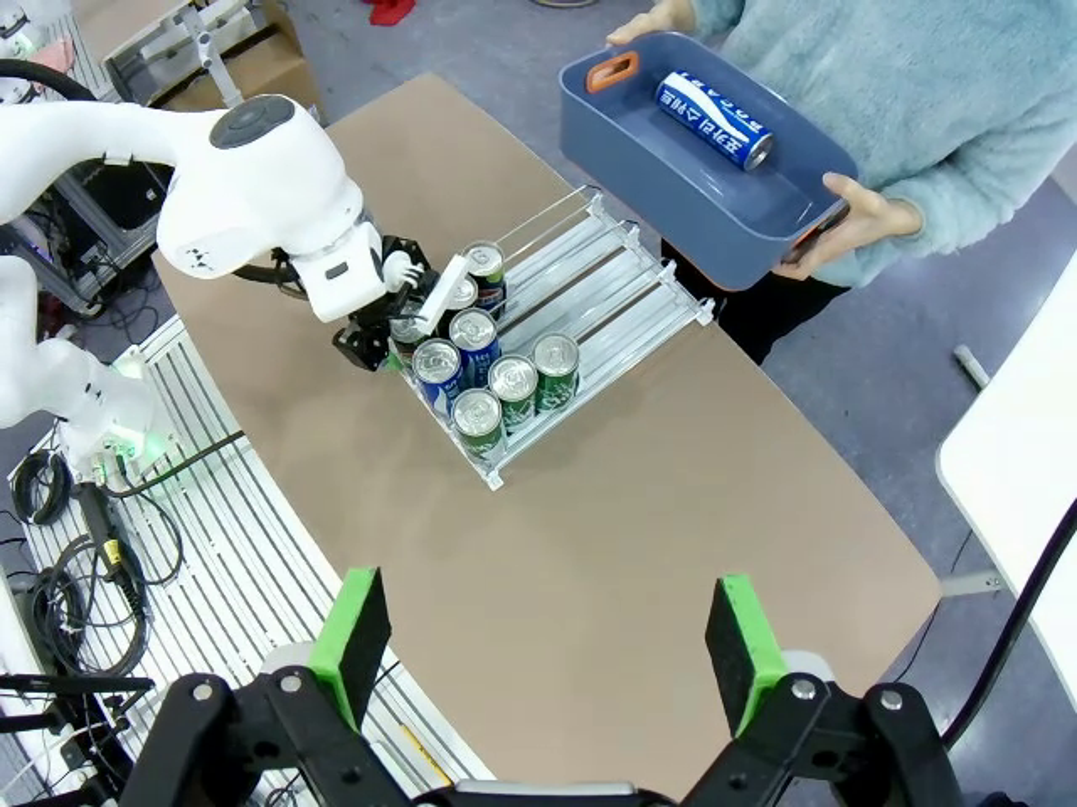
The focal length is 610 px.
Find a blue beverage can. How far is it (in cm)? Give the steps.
Pixel: (435, 360)
Edge pixels: (418, 379), (463, 379)
Size in the image = 463 - 418 = 45 px
Real size ≈ 4.9 cm
Distance = focal length * real size / size in the image = 610 * 4.9 / 45 = 66.4 cm
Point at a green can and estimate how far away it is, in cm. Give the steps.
Pixel: (477, 411)
Edge pixels: (455, 428), (501, 421)
Size in the image = sqrt((501 - 455)^2 + (428 - 421)^2) = 47 px
Real size ≈ 4.8 cm
Distance = focal length * real size / size in the image = 610 * 4.8 / 47 = 62.3 cm
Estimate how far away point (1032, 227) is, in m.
1.964
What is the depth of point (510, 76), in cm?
207.9
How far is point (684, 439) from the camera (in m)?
0.751
